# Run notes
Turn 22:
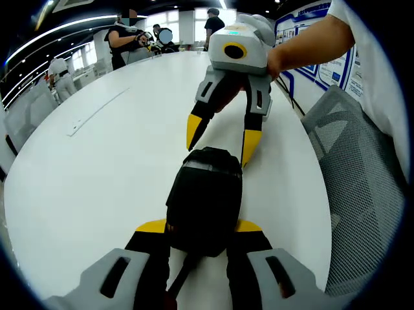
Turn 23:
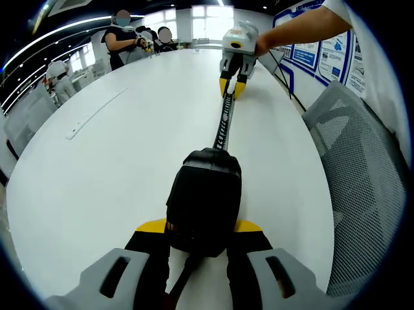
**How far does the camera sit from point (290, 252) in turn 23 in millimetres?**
Roughly 108 mm.

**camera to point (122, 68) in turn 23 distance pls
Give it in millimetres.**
Roughly 815 mm.

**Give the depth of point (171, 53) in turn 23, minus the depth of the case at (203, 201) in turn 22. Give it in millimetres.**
1023 mm.

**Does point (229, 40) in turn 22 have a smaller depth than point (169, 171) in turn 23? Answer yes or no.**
Yes.

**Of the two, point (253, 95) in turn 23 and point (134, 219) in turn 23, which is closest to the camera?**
Point (134, 219) in turn 23.

